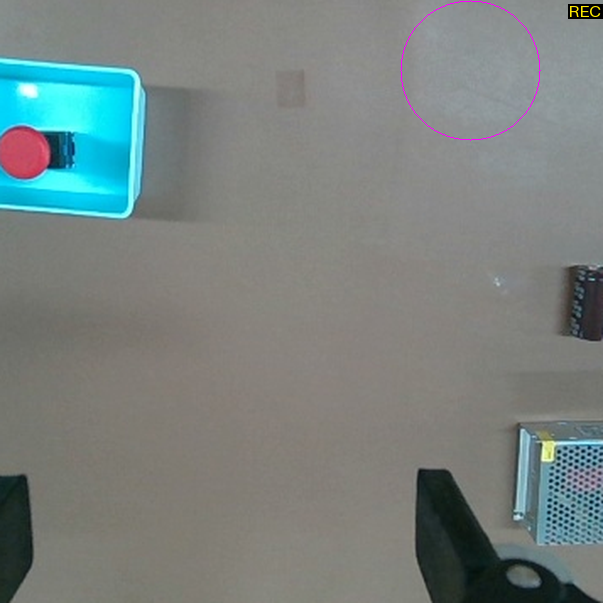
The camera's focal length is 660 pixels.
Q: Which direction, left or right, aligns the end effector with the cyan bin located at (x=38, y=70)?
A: left
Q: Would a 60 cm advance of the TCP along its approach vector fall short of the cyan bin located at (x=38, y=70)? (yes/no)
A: no
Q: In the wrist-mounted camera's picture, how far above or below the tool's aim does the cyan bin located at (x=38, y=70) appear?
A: 16.1 cm up
